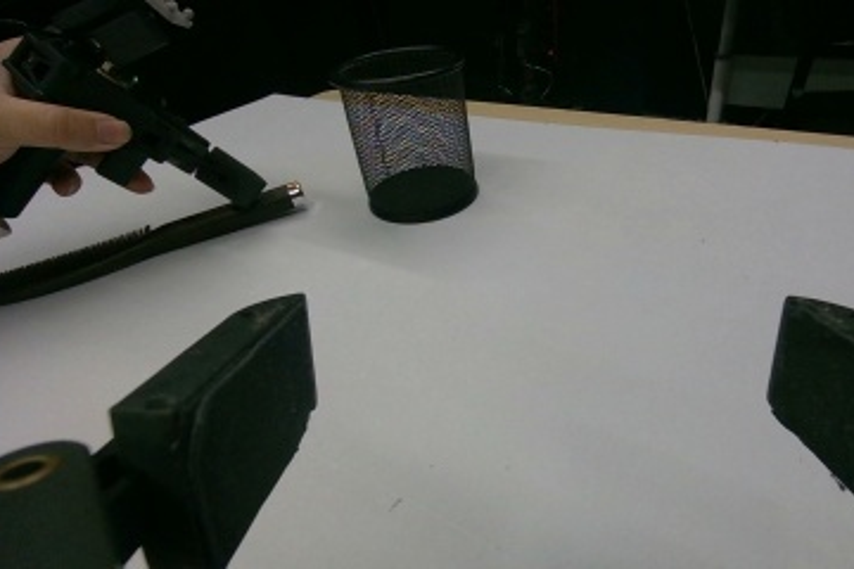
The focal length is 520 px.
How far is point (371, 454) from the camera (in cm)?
21.1
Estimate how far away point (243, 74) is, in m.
1.42
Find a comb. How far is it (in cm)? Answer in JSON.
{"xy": [65, 271], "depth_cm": 33.6}
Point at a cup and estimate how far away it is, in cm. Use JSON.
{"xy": [399, 86], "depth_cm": 30.4}
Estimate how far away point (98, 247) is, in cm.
35.9
